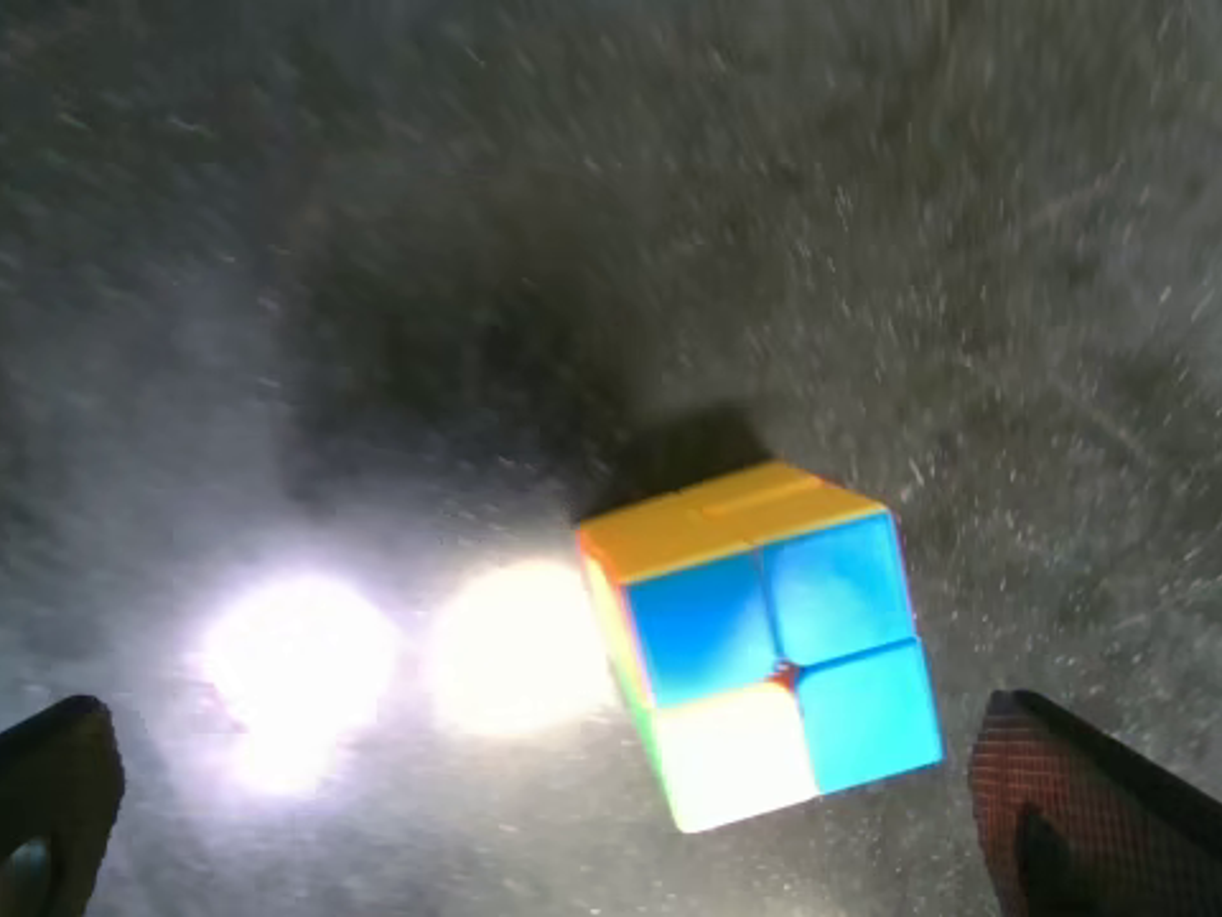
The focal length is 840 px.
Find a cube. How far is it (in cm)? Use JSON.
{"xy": [744, 569], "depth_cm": 14.7}
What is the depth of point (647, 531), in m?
0.172
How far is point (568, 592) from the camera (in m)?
0.199
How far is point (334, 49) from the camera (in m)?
0.181
